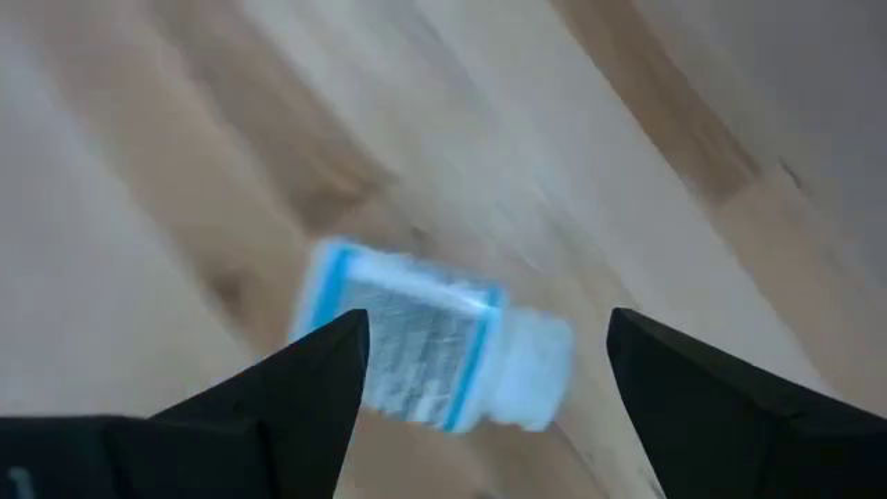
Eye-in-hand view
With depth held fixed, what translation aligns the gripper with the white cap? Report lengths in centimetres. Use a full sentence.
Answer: The alignment correction needed for the white cap in the tool frame is 2.0 cm right and 5.6 cm down.
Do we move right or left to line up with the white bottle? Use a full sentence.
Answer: To line up with the white bottle, the gripper must shift left.
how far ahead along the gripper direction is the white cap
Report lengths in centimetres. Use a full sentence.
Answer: The remaining forward travel before the fingers are even with the white cap is 4.8 cm.
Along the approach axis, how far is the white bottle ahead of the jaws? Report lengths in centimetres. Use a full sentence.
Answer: The approach depth from the fingertips to the white bottle is about 2.8 cm.
